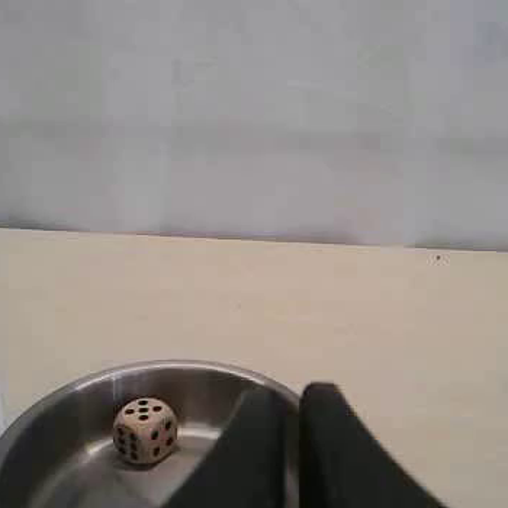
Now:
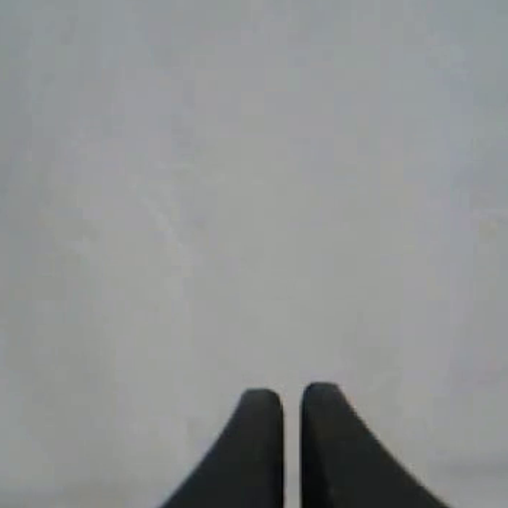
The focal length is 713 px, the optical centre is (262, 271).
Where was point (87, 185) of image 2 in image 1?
out of view
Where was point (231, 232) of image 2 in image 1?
out of view
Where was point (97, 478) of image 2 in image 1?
[74, 115]
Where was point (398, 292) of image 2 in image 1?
out of view
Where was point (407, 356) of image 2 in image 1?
[433, 9]
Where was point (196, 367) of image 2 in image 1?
out of view
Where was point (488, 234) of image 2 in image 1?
out of view
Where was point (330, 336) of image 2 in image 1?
out of view
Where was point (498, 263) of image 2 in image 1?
out of view
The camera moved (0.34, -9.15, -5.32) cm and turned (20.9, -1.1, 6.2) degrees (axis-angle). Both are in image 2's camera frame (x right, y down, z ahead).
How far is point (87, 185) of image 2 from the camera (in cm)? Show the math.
Same point in image 1: out of view, so can't triangulate
Depth by eye ≈ 71.4 cm
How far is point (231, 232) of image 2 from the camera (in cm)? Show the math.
Same point in image 1: out of view, so can't triangulate
Depth by eye ≈ 71.4 cm
